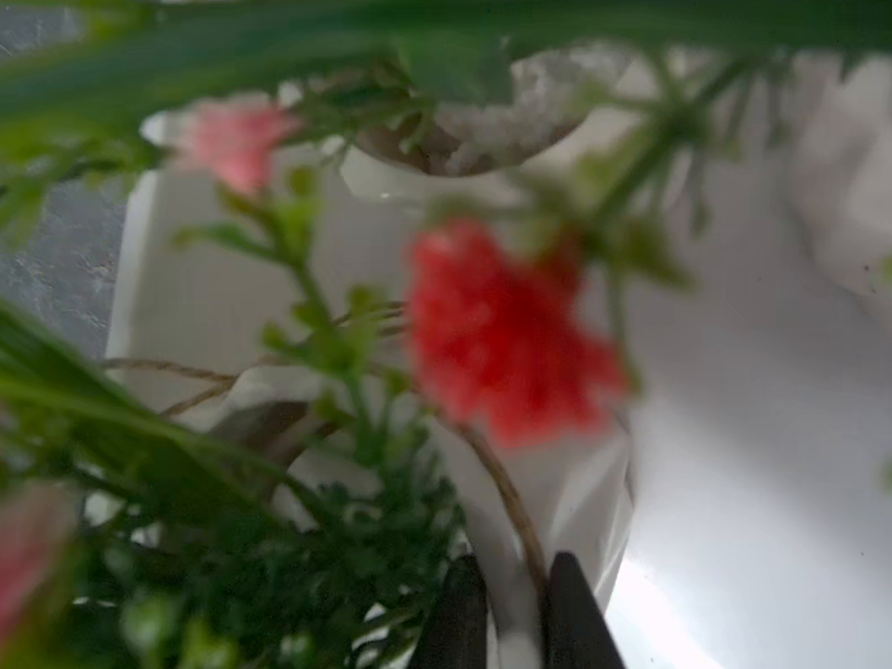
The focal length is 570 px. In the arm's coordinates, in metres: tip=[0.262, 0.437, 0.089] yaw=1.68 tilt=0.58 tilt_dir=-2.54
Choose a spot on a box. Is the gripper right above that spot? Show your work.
Box: pixel (862, 533)
Where the gripper would land: (523, 603)
Error right in the image ≈ 0.068 m
Error up in the image ≈ -0.007 m, after correcting for the viewing angle (in raw pixels, the point is above the landing spot)
Image right, in the arm's axes = (cos(yaw), sin(yaw)) = (cos(1.68), sin(1.68)) = (-0.109, 0.994)
Image up, in the arm's axes = (-sin(yaw), cos(yaw)) = (-0.994, -0.109)
Move = error right × image right + error up × image up = 0.068 × (-0.109, 0.994) + (-0.007) × (-0.994, -0.109) = (0.000, 0.068) m
Goal = tip + move = (0.262, 0.437) + (0.000, 0.068) = (0.262, 0.505) m
Distance to move = √(0.000² + 0.068²) = 0.068 m
Lined up (within 0.02 m)? 0.068 ≥ 0.02, so no
